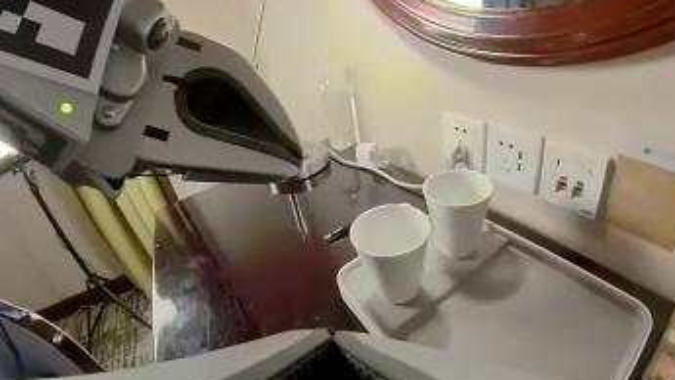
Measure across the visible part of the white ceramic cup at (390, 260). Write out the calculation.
True size: about 10.9 cm
Opposite edges: (390, 204), (390, 300)
Size in the image = 300 - 204 = 96 px
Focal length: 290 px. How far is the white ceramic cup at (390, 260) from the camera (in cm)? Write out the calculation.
Distance from the camera = focal length * true size / size in the image = 290 * 10.9 / 96 = 32.9 cm
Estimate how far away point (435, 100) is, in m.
0.51
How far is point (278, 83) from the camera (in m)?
1.25
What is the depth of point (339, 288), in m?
0.38
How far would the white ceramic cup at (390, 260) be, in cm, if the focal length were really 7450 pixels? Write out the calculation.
Distance from the camera = focal length * true size / size in the image = 7450 * 10.9 / 96 = 845.9 cm
